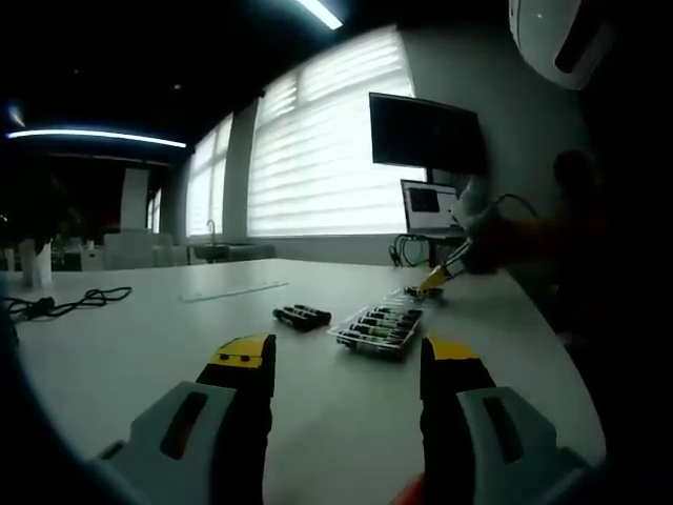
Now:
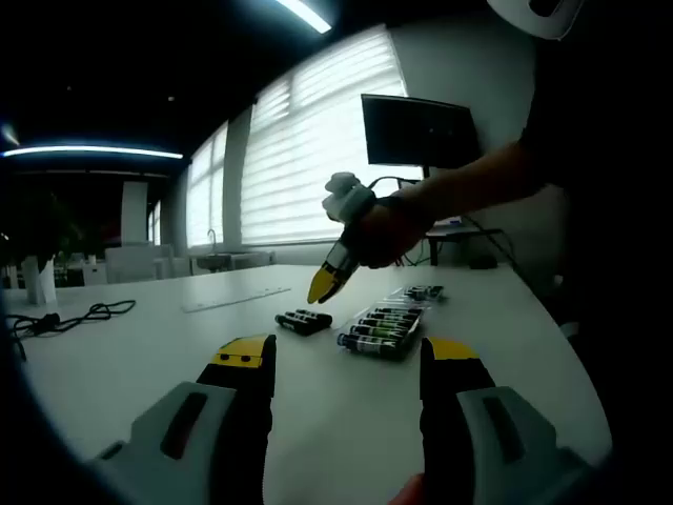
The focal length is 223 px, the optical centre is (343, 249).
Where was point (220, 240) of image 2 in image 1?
[219, 231]
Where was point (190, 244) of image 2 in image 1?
[189, 233]
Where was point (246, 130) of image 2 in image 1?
[252, 123]
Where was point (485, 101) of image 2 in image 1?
[492, 107]
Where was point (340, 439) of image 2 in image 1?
[340, 437]
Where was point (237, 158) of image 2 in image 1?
[241, 150]
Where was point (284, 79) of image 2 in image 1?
[292, 74]
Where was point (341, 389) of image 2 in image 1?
[340, 387]
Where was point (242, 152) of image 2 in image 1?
[248, 144]
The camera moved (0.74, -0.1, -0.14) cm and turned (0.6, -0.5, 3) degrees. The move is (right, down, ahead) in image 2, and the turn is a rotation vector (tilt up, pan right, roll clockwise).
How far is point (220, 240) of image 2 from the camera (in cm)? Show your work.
Same point in image 1: (219, 231)
Lens distortion: too large to triangulate
Depth by eye ≈ 254.6 cm
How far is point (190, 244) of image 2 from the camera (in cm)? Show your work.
Same point in image 1: (189, 233)
Lens distortion: too large to triangulate
Depth by eye ≈ 319.5 cm
